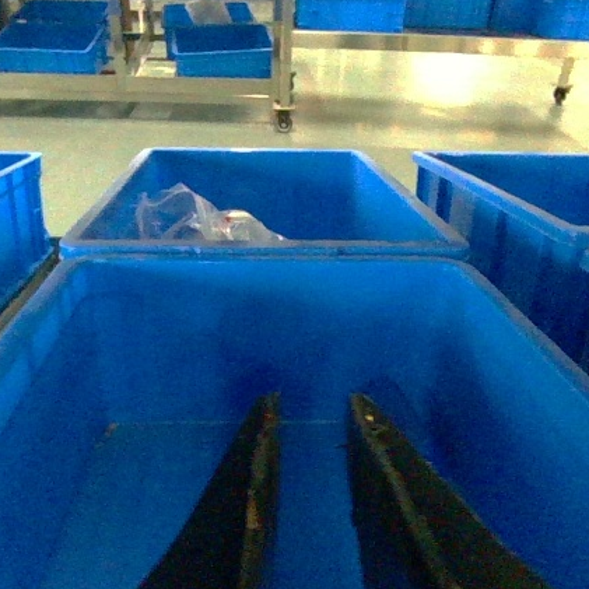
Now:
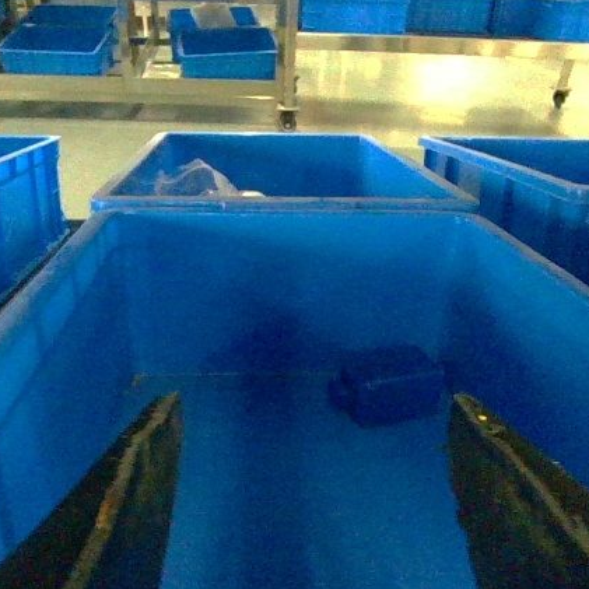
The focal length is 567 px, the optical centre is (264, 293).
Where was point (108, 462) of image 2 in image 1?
on the gripper
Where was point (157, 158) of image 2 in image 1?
[142, 177]
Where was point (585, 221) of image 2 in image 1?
[579, 266]
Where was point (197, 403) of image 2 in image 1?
[172, 458]
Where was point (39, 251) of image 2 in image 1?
[20, 274]
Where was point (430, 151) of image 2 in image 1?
[423, 169]
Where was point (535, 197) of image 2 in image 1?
[528, 234]
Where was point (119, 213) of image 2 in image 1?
[88, 261]
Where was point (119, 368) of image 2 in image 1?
[89, 423]
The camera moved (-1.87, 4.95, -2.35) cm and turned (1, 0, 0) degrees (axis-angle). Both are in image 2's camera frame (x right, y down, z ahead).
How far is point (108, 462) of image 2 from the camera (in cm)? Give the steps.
Same point in image 1: it moves with the camera, so can't triangulate
Depth by eye: about 8.0 cm
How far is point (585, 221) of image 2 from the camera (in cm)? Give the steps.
Same point in image 1: (579, 266)
Lens distortion: small
Corrected for the turn = (579, 266) rotated by (-1, 0, 0) degrees = (579, 276)
Disparity in y = 276 - 221 = 55 px
Pixels from centre = 276 - 293 = -17 px
Depth = (focal length * move down - pixels from centre * move ahead) / disparity = (567 * 4.95 - (-17) * (-2.35)) / 55 = (2806.65 - 39.95) / 55 = 2766.7 / 55 = 50.3 cm
